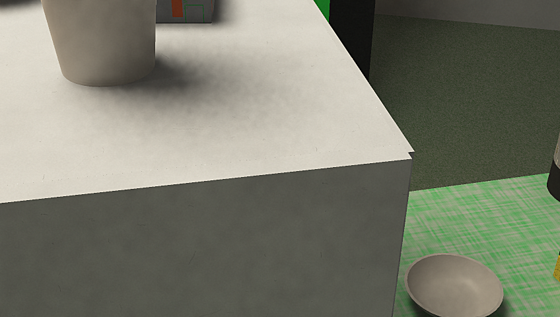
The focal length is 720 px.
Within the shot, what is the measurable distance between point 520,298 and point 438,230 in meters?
0.125

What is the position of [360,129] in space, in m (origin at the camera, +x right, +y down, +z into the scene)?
(0.037, -0.013, 0.334)

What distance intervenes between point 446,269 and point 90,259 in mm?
516

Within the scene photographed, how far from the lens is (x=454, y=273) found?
74.8 cm

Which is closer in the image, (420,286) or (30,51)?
(30,51)

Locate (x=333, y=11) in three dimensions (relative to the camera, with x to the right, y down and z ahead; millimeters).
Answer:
(206, -563, 2762)

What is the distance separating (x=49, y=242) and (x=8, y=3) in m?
0.225

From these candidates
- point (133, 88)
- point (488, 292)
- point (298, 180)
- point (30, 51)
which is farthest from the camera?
point (488, 292)

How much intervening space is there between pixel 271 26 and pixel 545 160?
96.80 inches

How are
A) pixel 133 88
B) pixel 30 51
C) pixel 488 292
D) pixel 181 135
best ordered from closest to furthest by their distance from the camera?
pixel 181 135, pixel 133 88, pixel 30 51, pixel 488 292

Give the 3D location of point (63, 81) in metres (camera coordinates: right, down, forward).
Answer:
(-0.111, -0.040, 0.371)

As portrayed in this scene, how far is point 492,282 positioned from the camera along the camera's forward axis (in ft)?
2.370

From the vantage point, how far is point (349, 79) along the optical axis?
14.81 inches

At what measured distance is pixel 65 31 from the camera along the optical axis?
0.350m

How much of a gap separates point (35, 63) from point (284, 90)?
0.137 meters

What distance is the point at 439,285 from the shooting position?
74.0cm

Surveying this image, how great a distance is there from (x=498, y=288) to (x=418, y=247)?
110 millimetres

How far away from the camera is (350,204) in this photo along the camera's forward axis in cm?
31.9

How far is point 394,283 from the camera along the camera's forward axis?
13.86 inches

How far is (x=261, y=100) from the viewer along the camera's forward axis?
1.170ft

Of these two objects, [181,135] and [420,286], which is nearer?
[181,135]

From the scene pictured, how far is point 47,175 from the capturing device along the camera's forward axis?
30.0 cm
